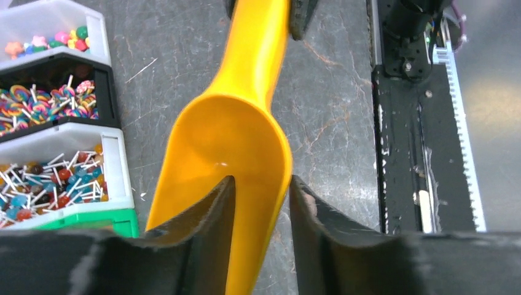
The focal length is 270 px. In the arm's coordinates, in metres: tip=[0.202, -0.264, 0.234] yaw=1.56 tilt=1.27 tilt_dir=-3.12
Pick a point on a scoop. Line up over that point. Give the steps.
Scoop: pixel (227, 141)
Spot straight below the gripper: (261, 181)
Gap right in the image ≈ -0.014 m
Gap up in the image ≈ 0.014 m
Image right, in the arm's axes = (cos(yaw), sin(yaw)) = (cos(1.56), sin(1.56)) = (0.011, 1.000)
Image up, in the arm's axes = (-sin(yaw), cos(yaw)) = (-1.000, 0.011)
Move = gap right × image right + gap up × image up = -0.014 × (0.011, 1.000) + 0.014 × (-1.000, 0.011) = (-0.014, -0.014) m
Target = tip + move = (0.202, -0.264) + (-0.014, -0.014) = (0.188, -0.278) m
Length of the move = √((-0.014)² + (-0.014)²) = 0.01980 m
Already lined up (within 0.02 m)? 0.01980 < 0.02, so yes
